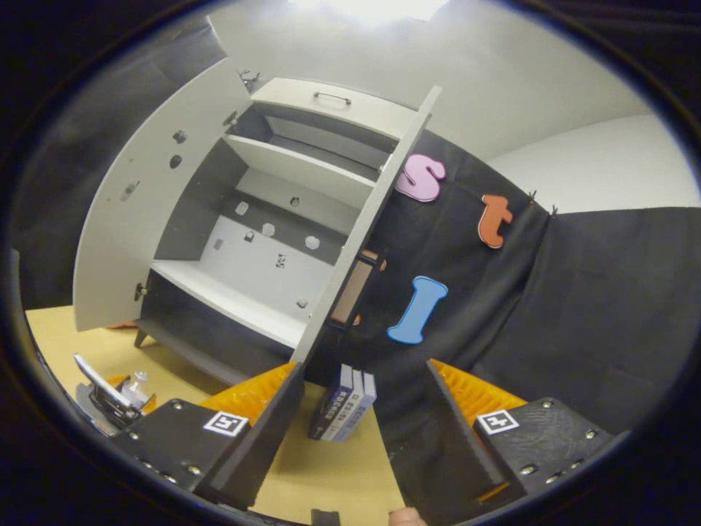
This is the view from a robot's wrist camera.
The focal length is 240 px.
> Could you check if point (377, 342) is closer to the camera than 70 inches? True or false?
True.
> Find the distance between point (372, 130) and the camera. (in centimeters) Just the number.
49.9
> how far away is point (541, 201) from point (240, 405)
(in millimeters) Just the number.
1558
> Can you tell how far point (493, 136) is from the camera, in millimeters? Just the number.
1364
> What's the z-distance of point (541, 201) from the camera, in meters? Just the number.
0.992
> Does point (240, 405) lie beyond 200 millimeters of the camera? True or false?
False.
